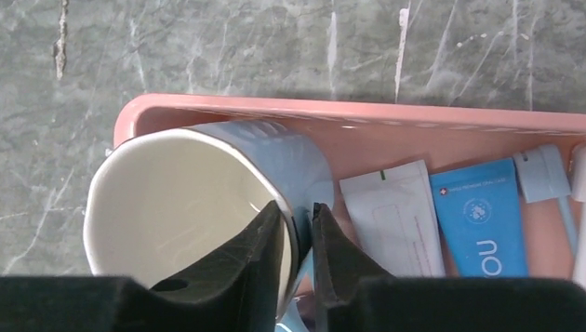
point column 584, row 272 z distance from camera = 0.198 meters.
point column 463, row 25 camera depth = 0.215 meters.
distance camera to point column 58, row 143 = 0.288 meters.
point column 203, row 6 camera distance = 0.250 meters.
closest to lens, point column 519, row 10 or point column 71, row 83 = Point column 519, row 10.
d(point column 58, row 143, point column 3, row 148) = 0.048 meters.
